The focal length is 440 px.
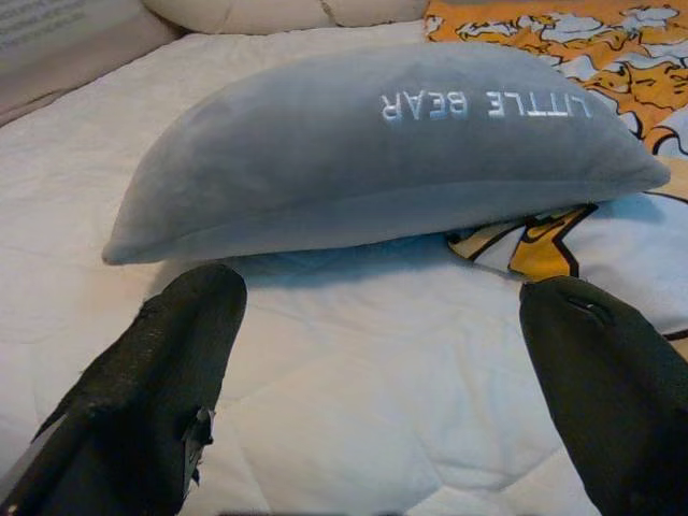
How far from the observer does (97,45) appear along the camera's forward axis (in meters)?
0.877

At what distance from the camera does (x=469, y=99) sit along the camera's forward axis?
303 millimetres

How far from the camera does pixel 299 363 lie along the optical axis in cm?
32.6

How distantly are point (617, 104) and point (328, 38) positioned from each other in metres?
0.616

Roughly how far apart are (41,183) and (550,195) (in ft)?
1.967

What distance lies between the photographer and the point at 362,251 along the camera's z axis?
0.400 meters

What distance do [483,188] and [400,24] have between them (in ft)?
2.646

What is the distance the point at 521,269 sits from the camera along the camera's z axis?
0.345m

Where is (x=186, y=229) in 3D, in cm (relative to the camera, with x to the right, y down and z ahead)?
(-12.1, -2.4, 32.8)

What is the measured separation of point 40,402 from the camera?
0.332m

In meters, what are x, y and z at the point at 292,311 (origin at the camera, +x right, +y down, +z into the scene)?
(-0.044, 0.041, 0.360)

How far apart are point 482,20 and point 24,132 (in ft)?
2.904

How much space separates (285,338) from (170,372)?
28.2 cm

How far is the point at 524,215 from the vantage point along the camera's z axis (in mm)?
339

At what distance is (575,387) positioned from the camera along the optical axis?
0.079 meters

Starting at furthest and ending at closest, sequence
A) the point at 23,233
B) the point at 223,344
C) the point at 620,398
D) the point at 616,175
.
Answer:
the point at 23,233 > the point at 616,175 > the point at 223,344 > the point at 620,398

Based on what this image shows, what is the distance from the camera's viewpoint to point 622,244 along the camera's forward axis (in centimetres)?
30.8

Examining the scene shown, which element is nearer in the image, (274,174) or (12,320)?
(274,174)

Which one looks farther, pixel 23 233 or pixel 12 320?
pixel 23 233

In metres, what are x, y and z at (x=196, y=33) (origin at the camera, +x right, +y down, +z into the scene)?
(-0.369, -0.561, 1.062)

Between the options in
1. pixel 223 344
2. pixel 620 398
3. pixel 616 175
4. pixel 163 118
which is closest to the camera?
pixel 620 398

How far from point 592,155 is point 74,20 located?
97.5cm

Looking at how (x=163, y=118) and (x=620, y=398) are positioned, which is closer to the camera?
(x=620, y=398)
